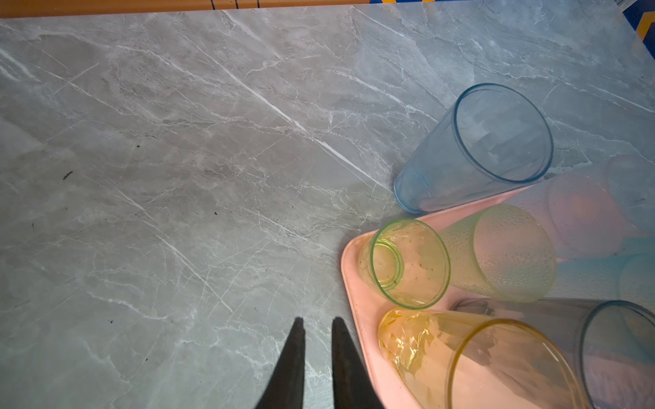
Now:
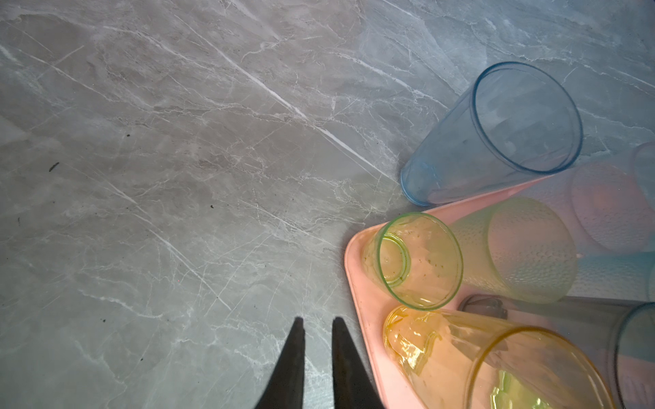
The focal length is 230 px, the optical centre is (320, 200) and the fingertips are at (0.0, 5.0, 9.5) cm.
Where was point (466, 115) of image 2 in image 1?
[449, 130]
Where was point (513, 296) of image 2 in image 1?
[500, 297]
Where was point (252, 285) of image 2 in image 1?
[253, 288]
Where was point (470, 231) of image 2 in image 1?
[458, 238]
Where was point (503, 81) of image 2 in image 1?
[484, 100]
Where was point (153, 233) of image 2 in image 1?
[160, 238]
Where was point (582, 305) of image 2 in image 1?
[557, 302]
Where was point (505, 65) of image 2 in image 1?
[483, 86]
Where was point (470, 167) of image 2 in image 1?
[454, 177]
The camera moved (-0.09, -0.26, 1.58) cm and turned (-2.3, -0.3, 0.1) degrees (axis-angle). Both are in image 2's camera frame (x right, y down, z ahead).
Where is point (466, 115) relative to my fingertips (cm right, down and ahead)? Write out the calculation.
In image 1: (449, 130)
Lens distortion: small
With the camera's turn undone = (449, 130) rotated by (2.3, 0.3, -0.1) degrees = (452, 119)
Disparity in x = 452 - 466 = -14 px
Pixels from centre = 452 - 320 = 132 px
Depth = (focal length * move right - pixels from centre * move ahead) / disparity = (230 * (-0.09) - 132 * 1.58) / (-14) = (-20.7 - 208.56) / (-14) = -229.26 / (-14) = 16.4 cm
Right of the camera: about 10.4 cm
Down from the camera: about -5.7 cm
From the fingertips = (right, down, depth) - fingertips = (10.4, -5.7, 16.4) - (0.0, 5.0, 9.5) = (10.4, -10.7, 6.9) cm
Between the fingers? no
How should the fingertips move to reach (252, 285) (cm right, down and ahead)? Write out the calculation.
In image 1: (253, 288)
Lens distortion: small
With the camera's turn undone = (253, 288) rotated by (2.3, 0.3, -0.1) degrees = (255, 278)
Disparity in y = 278 - 285 = -7 px, too small to triangulate
Estimated depth: about 24.4 cm
Right of the camera: about -7.2 cm
Down from the camera: about 8.4 cm
From the fingertips = (right, down, depth) - fingertips = (-7.2, 8.4, 24.4) - (0.0, 5.0, 9.5) = (-7.2, 3.4, 14.9) cm
Between the fingers? no
